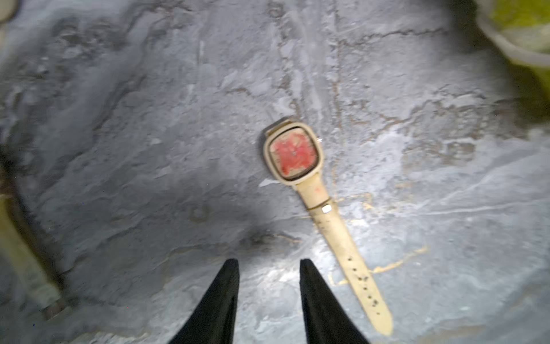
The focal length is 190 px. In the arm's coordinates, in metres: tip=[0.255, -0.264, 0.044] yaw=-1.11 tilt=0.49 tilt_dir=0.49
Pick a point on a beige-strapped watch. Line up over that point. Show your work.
Beige-strapped watch: pixel (293, 152)
Going straight down, the gripper lands at: (272, 241)
Offset right in the picture ≈ 0.014 m
Offset up in the picture ≈ 0.057 m
Picture right, in the arm's axes = (cos(yaw), sin(yaw)) = (cos(-1.11), sin(-1.11)) = (0.445, -0.896)
Picture up, in the arm's axes = (-sin(yaw), cos(yaw)) = (0.896, 0.445)
Move = offset right × picture right + offset up × picture up = 0.014 × (0.445, -0.896) + 0.057 × (0.896, 0.445) = (0.057, 0.013) m
Target = tip + move = (0.255, -0.264) + (0.057, 0.013) = (0.312, -0.251) m
Length of the move = √(0.057² + 0.013²) = 0.058 m
Lined up to begin with (within 0.02 m)? 0.058 ≥ 0.02, so no
